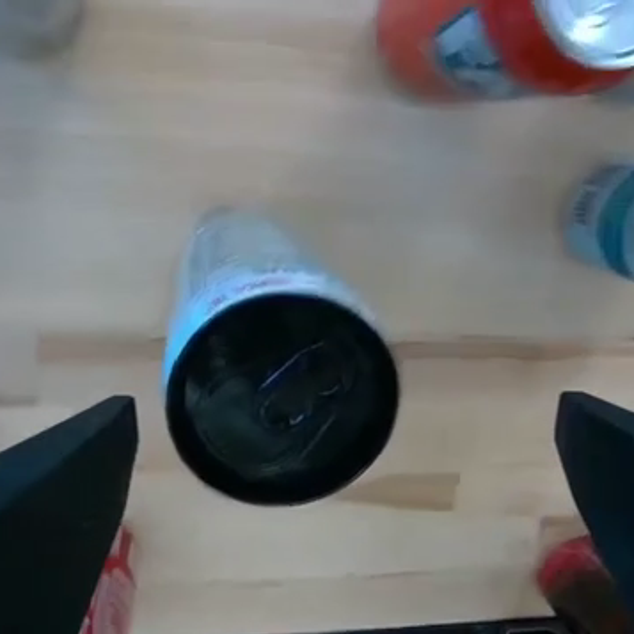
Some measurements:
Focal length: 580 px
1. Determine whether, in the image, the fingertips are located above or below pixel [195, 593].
above
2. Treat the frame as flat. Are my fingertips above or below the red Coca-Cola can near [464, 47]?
below
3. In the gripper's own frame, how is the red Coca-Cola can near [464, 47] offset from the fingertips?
right by 1.7in, then up by 3.0in, then forward by 4.0in
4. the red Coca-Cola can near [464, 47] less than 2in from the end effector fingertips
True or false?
false
